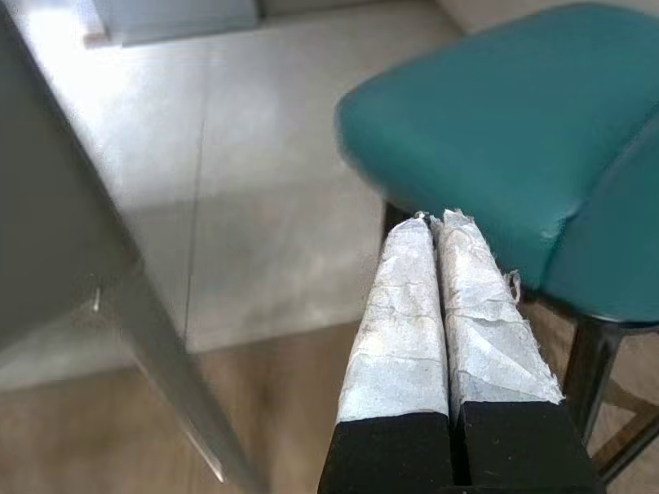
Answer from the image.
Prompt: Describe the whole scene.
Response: The camera looks down past two gripper fingers wrapped in worn white material towards the floor. A padded teal seat on dark legs stands on the right, and a grey piece of furniture with a slanted leg is on the left. The floor is pale grey further away and brown and wood-like nearby.

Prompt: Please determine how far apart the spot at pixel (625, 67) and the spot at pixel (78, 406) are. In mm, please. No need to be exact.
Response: 1064 mm

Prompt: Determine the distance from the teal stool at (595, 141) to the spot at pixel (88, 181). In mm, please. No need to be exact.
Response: 407 mm

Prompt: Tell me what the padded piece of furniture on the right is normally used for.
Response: It is normally used for sitting on.

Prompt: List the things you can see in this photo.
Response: There is a padded teal seat with dark legs, a grey piece of furniture with a slanted leg, a floor that is part grey and part brown, and the gripper's two white-wrapped fingers.

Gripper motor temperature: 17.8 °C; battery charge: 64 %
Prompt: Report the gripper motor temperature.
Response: The gripper motor temperature is 17.8 °C.

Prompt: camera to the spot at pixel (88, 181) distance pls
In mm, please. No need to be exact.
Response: 439 mm

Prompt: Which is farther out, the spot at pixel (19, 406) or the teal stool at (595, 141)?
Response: the spot at pixel (19, 406)

